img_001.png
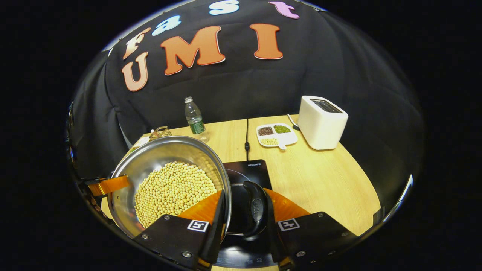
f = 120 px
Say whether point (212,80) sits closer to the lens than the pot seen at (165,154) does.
No.
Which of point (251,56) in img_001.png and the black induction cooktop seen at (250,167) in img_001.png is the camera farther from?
Point (251,56) in img_001.png.
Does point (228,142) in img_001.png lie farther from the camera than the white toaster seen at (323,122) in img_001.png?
Yes.
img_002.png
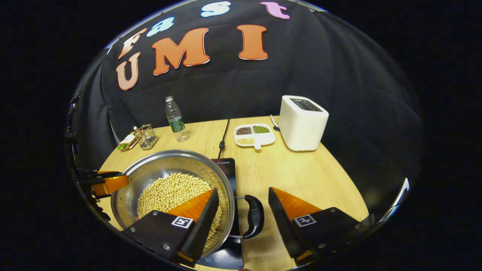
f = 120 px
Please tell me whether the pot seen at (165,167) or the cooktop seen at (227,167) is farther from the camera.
The cooktop.
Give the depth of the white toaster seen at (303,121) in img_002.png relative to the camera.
0.295 m.
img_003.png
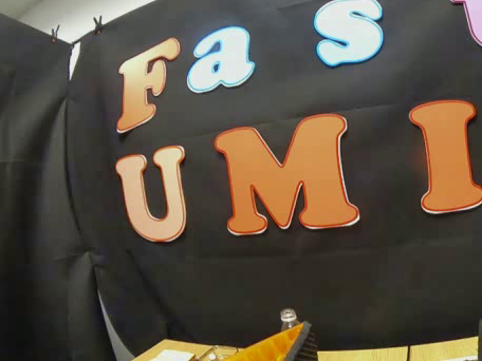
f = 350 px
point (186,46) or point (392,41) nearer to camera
Point (392,41).
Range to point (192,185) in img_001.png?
0.188 m.
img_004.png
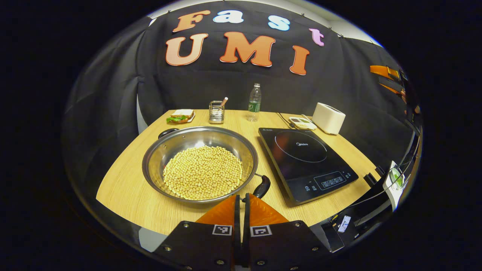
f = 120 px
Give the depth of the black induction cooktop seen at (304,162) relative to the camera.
0.307 m.
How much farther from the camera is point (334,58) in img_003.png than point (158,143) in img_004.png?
0.570 m.
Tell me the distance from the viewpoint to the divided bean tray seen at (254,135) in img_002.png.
0.465 m.
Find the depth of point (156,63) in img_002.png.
0.446 m.
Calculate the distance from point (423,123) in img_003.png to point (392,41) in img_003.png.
0.280 m.
